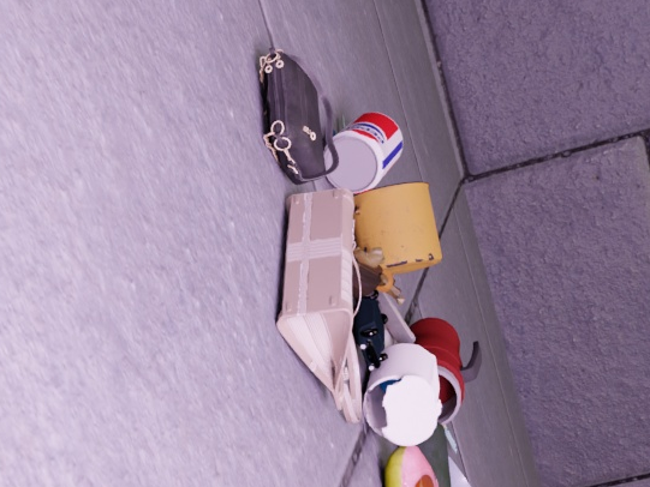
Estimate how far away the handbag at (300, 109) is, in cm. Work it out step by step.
Endpoints: (286, 53), (297, 184)
Physical size ≈ 12.2 cm
Size in pixels = √((297 - 286)² + (184 - 53)²) = 131 px
Focal length ≈ 1100 px
Distance = focal length × physical size / size in pixels = 1100 × 12.2 / 131 = 102.4 cm
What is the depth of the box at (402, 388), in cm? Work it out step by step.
Endpoints: (402, 342), (402, 446)
Physical size ≈ 10.8 cm
Size in pixels = 446 - 342 = 104 px
Distance = focal length × physical size / size in pixels = 1100 × 10.8 / 104 = 114.2 cm
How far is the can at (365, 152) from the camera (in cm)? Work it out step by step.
Endpoints: (364, 112), (364, 192)
Physical size ≈ 9.1 cm
Size in pixels = 192 - 112 = 80 px
Distance = focal length × physical size / size in pixels = 1100 × 9.1 / 80 = 125.1 cm
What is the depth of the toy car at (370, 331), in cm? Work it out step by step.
Endpoints: (373, 293), (370, 370)
Physical size ≈ 8.1 cm
Size in pixels = √((373 - 370)² + (370 - 293)²) = 77 px
Distance = focal length × physical size / size in pixels = 1100 × 8.1 / 77 = 115.7 cm
